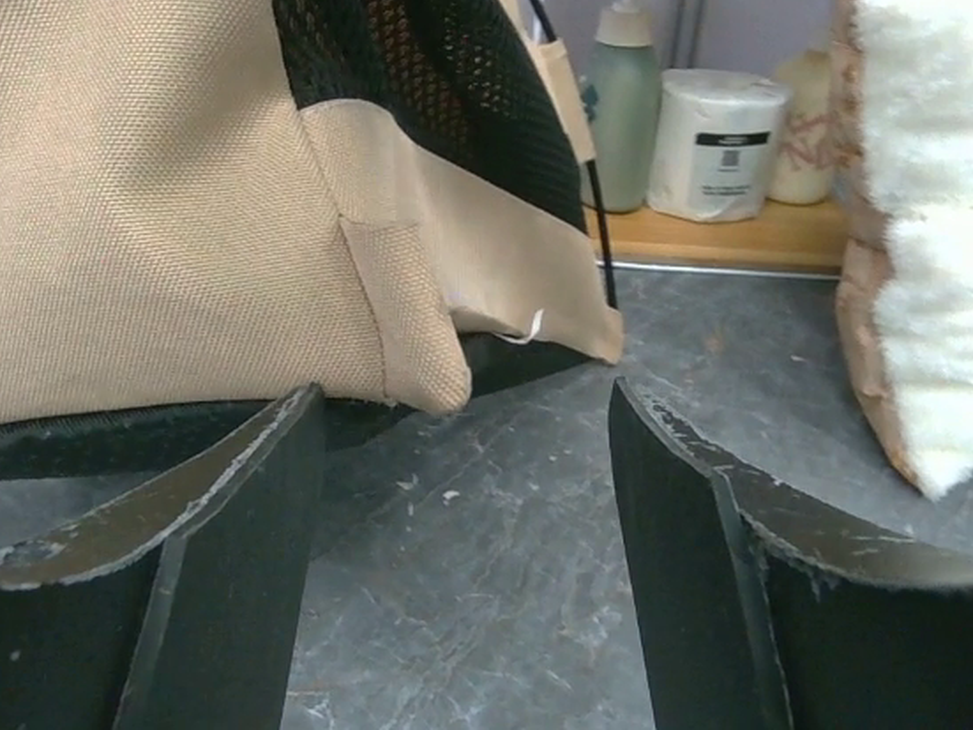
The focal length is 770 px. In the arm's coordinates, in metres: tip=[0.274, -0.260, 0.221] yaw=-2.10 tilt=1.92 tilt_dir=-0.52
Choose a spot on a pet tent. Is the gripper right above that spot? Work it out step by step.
Pet tent: at (158, 147)
Where the gripper would land: below the image
Gap right in the image ≈ -0.071 m
Gap up in the image ≈ 0.046 m
Image right, in the arm's axes = (cos(yaw), sin(yaw)) = (cos(-2.10), sin(-2.10)) = (-0.505, -0.863)
Image up, in the arm's axes = (-sin(yaw), cos(yaw)) = (0.863, -0.505)
Move = gap right × image right + gap up × image up = -0.071 × (-0.505, -0.863) + 0.046 × (0.863, -0.505) = (0.076, 0.038) m
Goal = tip + move = (0.274, -0.260) + (0.076, 0.038) = (0.350, -0.222) m
Length of the move = √(0.076² + 0.038²) = 0.085 m
Lined up (within 0.02 m)? 0.085 ≥ 0.02, so no
